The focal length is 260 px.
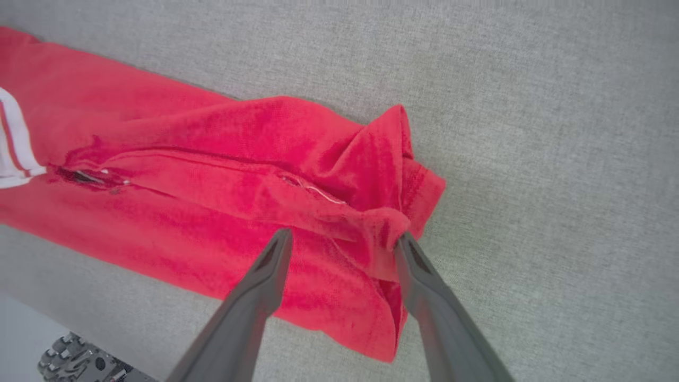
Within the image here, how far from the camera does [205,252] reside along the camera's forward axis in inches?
6.98

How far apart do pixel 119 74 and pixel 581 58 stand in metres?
0.320

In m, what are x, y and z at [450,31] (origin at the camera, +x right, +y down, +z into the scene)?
(0.072, -0.103, 0.168)

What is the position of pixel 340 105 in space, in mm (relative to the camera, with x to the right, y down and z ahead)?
(1, -56, 173)

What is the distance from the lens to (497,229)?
0.157 meters

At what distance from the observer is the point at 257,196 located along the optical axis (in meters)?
0.162

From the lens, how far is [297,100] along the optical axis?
158 mm

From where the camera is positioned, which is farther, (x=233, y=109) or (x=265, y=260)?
(x=233, y=109)

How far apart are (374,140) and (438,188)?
0.149 ft

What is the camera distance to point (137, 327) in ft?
0.673

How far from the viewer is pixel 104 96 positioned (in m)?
0.191

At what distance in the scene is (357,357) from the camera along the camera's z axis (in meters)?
0.170

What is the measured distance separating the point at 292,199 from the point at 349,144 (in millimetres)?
46

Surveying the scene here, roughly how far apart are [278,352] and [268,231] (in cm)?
8.7

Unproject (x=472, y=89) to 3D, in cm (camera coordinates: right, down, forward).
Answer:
(8.4, -6.3, 16.3)

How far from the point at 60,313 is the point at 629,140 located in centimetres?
45.6

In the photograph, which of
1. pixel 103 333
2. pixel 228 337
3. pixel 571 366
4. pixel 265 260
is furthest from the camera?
pixel 103 333

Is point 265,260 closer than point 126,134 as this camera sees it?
Yes

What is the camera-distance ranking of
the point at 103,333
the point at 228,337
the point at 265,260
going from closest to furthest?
the point at 228,337 → the point at 265,260 → the point at 103,333

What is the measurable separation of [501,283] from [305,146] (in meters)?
0.144

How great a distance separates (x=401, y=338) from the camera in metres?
0.165

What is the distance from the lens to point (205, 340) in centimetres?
6.1
